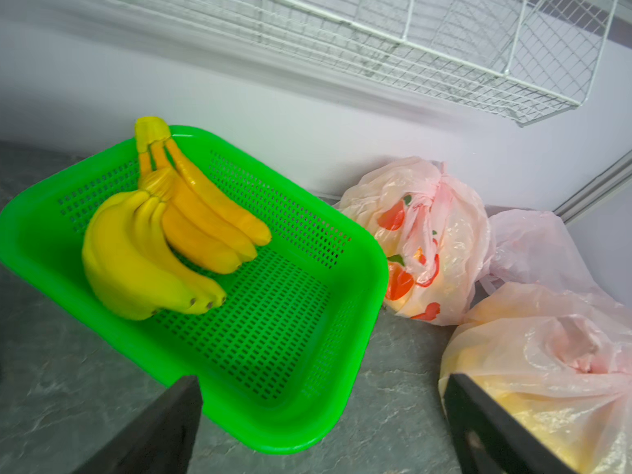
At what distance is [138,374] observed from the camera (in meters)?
0.299

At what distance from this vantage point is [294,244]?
427 mm

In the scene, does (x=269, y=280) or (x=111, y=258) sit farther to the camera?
(x=269, y=280)

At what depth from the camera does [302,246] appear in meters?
0.424

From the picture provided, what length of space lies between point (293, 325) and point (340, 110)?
1.077 ft

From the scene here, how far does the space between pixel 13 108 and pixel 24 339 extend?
0.334 metres

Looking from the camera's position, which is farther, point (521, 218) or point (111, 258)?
point (521, 218)

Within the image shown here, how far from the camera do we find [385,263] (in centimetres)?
35.7

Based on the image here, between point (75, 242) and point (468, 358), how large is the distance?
19.41 inches

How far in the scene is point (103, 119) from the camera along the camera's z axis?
1.405 ft

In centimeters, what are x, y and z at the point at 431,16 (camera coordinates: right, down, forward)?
(15.3, -27.2, 35.9)

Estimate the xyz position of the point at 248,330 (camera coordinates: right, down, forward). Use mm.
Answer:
(-86, 113, 353)

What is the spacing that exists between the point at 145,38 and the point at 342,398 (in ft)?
1.549

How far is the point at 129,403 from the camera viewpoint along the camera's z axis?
284 millimetres

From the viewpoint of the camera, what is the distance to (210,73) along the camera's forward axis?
1.309 ft

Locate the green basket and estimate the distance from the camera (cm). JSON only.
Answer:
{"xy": [303, 427], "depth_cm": 23.2}

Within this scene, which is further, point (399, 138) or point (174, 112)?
point (399, 138)

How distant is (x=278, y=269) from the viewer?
16.50 inches
